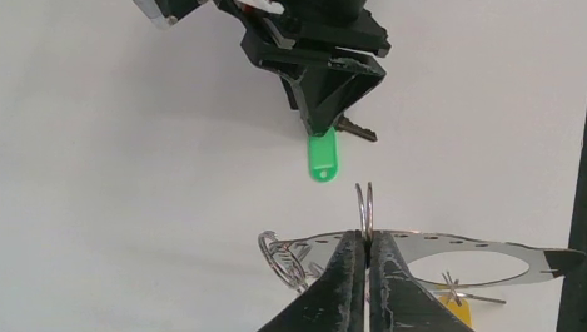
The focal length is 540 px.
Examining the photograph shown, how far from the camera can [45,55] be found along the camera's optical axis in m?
0.539

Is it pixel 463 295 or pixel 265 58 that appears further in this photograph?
pixel 463 295

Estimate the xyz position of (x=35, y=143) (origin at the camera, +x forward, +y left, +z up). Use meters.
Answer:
(0.509, 0.223, 0.019)

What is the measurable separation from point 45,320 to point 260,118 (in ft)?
0.757

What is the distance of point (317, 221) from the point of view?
40.4 cm

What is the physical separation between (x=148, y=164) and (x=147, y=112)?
0.160 ft

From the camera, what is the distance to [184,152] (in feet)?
1.508

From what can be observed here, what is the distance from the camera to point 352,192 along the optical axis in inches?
15.84

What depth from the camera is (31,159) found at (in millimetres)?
505

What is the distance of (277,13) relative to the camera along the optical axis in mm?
311

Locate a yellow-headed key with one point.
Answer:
(457, 305)

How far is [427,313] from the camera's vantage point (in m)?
0.086

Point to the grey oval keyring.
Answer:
(467, 248)

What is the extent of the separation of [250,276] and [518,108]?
0.774 feet

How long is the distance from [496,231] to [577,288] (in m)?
0.065

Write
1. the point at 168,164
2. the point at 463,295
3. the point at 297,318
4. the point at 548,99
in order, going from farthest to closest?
1. the point at 168,164
2. the point at 548,99
3. the point at 463,295
4. the point at 297,318

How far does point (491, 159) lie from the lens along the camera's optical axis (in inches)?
14.87

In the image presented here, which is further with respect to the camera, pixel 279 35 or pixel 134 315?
pixel 134 315

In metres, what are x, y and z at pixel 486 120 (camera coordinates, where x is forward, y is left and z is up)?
(0.388, -0.145, 0.034)
